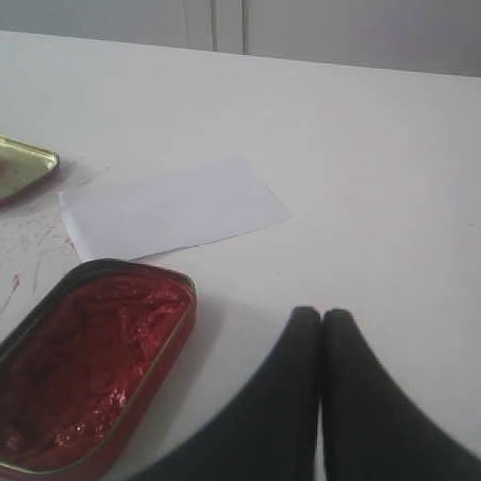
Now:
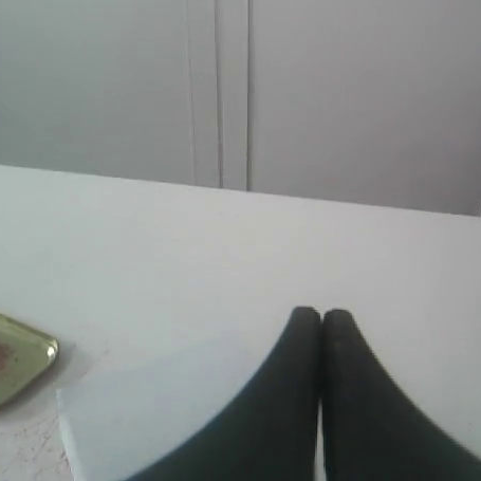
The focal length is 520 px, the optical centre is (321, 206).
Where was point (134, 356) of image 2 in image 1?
[136, 172]
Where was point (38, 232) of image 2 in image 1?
[32, 79]
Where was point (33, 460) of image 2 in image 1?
[37, 242]
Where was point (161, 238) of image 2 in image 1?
[158, 87]
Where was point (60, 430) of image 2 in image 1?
[64, 222]
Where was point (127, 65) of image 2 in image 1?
out of view
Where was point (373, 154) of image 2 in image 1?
[373, 45]
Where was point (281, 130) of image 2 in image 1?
[279, 19]
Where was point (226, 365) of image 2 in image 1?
[229, 180]
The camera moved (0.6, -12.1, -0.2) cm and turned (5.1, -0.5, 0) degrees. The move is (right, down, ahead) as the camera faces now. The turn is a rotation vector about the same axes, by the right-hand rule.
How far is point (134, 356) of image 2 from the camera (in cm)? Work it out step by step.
Match in image 1: (136, 172)
Lens distortion: small
With the camera's turn undone = (136, 172) rotated by (-5.1, 0.5, 0) degrees = (141, 218)
Disparity in y = 218 - 356 = -138 px
Pixels from centre = 218 - 206 = 12 px
Depth = (focal length * move down - pixels from centre * move ahead) / disparity = (520 * (-12.1) - 12 * (-0.2)) / (-138) = (-6292 - (-2.4)) / (-138) = -6289.6 / (-138) = 45.6 cm
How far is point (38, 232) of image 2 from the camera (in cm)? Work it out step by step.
Match in image 1: (32, 79)
Lens distortion: small
With the camera's turn undone = (32, 79) rotated by (-5.1, 0.5, 0) degrees = (43, 128)
Disparity in y = 128 - 232 = -104 px
Pixels from centre = 128 - 206 = -78 px
Depth = (focal length * move down - pixels from centre * move ahead) / disparity = (520 * (-12.1) - (-78) * (-0.2)) / (-104) = (-6292 - 15.6) / (-104) = -6307.6 / (-104) = 60.7 cm
